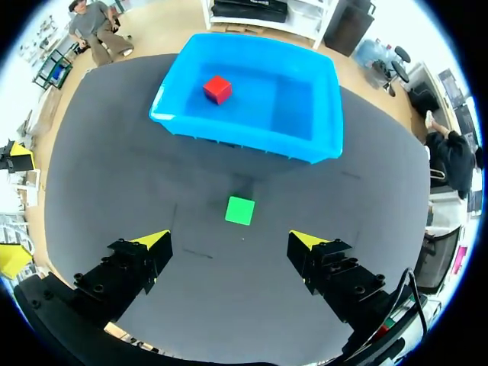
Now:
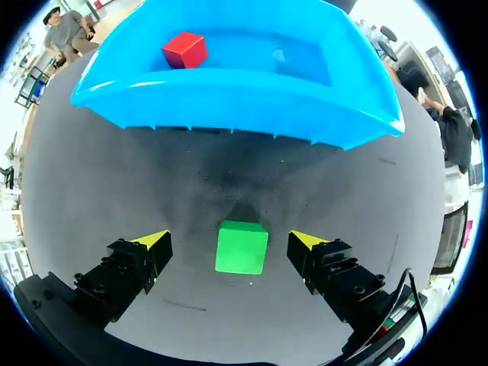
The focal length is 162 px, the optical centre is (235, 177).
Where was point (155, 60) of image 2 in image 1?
[195, 90]
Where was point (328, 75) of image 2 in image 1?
[312, 112]
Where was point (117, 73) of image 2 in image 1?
[173, 98]
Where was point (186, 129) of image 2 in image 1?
[215, 141]
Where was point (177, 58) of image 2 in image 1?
[213, 96]
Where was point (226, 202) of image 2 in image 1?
[234, 186]
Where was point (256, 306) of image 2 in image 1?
[244, 258]
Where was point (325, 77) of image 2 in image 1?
[309, 114]
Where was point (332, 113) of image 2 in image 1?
[292, 145]
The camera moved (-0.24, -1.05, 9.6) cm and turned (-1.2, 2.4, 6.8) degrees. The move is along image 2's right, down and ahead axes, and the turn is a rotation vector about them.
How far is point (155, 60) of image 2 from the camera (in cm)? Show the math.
Same point in image 1: (195, 90)
Lens distortion: too large to triangulate
Estimated depth ≈ 13.1 cm
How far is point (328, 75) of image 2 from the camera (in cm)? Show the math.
Same point in image 1: (312, 112)
Lens distortion: too large to triangulate
Estimated depth ≈ 13.1 cm
